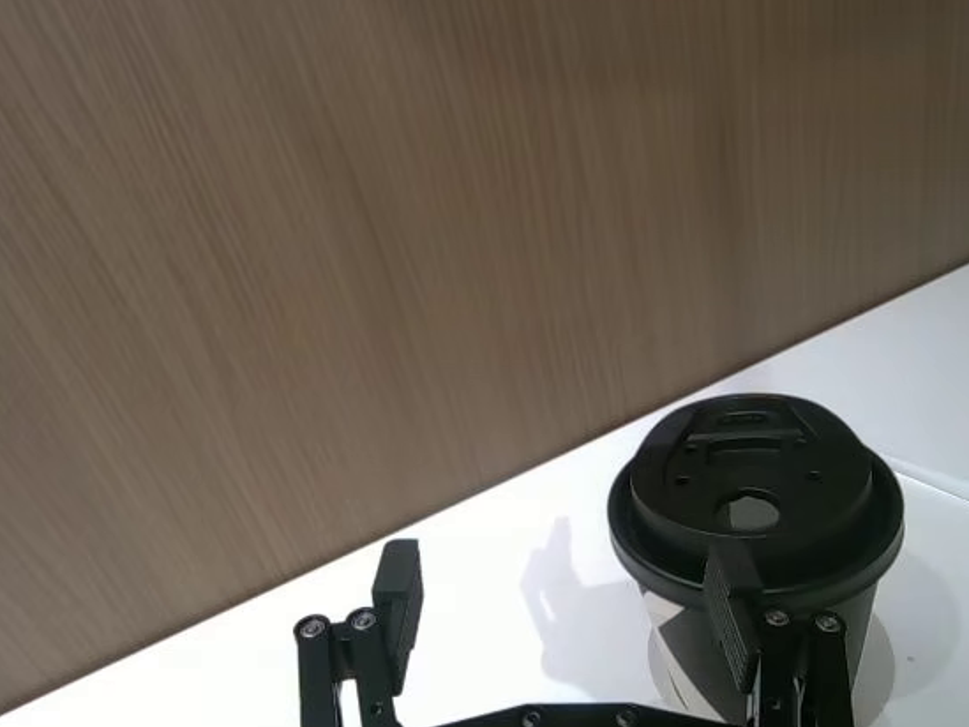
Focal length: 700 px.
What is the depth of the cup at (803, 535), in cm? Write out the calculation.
Physical size ≈ 7.7 cm
Opposite edges: (640, 585), (902, 505)
Apparent size = √((902 − 640)² + (585 − 505)²) = 274 px
Depth = focal length × physical size ÷ apparent size = 700 × 7.7 ÷ 274 = 19.7 cm
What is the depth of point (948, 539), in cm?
31.7
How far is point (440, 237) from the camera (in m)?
0.330
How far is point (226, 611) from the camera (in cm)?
37.7
